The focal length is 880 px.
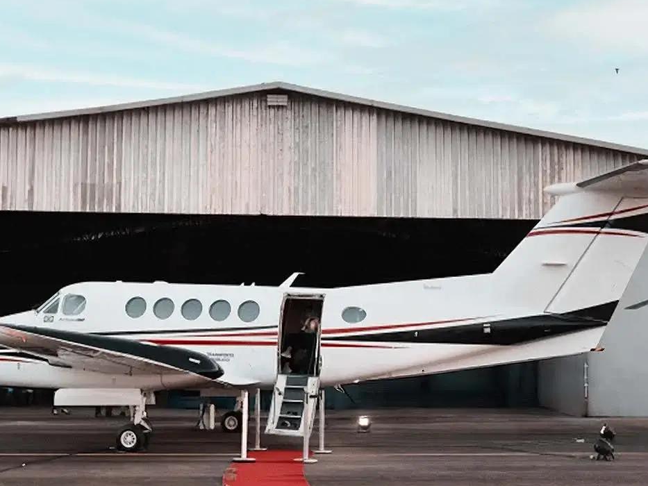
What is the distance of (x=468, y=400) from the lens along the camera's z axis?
1759 inches

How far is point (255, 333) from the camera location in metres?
17.7

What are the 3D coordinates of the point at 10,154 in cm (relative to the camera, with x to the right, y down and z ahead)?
(-930, -263, 2612)

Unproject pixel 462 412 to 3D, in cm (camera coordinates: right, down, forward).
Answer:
(541, 660, 3433)

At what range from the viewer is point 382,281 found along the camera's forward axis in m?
43.3

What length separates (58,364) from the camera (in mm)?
16706

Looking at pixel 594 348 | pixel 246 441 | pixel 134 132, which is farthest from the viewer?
pixel 134 132

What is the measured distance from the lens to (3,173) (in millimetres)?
26114

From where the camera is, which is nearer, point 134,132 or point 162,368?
point 162,368

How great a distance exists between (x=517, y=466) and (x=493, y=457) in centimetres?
132

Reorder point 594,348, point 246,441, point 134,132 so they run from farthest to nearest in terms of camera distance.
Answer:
point 134,132 → point 594,348 → point 246,441

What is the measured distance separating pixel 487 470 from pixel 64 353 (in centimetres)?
765

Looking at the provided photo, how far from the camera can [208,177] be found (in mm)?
26315

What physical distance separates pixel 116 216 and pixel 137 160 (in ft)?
13.1

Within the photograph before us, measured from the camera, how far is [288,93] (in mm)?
26454

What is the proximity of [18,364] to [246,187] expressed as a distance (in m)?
10.7

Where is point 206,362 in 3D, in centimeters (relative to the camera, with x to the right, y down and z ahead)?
(-228, 232, 1698)

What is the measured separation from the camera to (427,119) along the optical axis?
88.4 ft

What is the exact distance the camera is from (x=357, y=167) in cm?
2666

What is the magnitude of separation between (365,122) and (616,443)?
12.3 meters

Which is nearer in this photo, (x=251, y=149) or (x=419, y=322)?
(x=419, y=322)

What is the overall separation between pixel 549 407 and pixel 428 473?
21.9 metres

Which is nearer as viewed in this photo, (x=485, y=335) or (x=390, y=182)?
(x=485, y=335)
